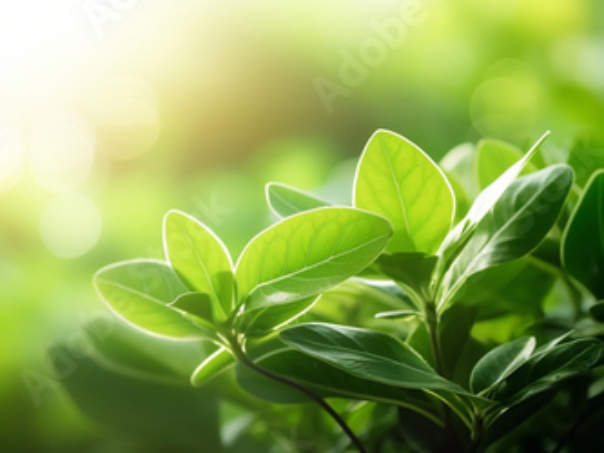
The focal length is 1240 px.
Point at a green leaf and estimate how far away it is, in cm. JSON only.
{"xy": [367, 356], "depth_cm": 33.7}
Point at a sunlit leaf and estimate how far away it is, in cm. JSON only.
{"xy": [512, 225], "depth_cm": 33.9}
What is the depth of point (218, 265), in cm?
35.2
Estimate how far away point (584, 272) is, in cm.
37.7
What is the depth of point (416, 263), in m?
0.349
